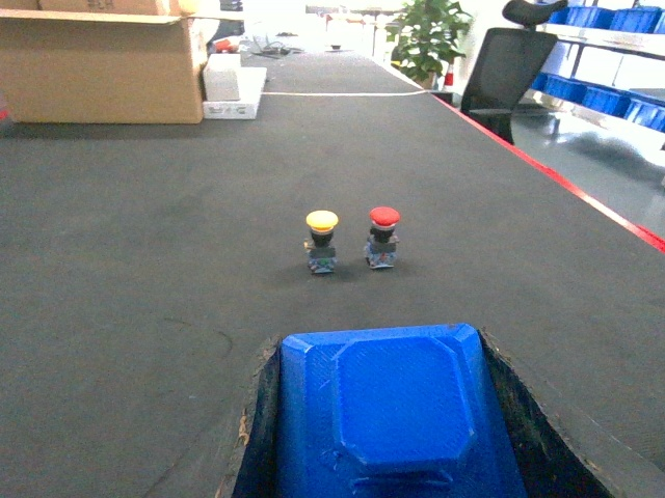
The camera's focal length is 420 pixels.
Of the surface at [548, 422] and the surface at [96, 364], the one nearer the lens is the surface at [548, 422].
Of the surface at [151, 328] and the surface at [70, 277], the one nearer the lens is the surface at [151, 328].
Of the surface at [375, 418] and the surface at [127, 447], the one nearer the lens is the surface at [375, 418].
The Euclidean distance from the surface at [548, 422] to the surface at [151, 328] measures 47cm.
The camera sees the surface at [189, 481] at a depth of 6cm.
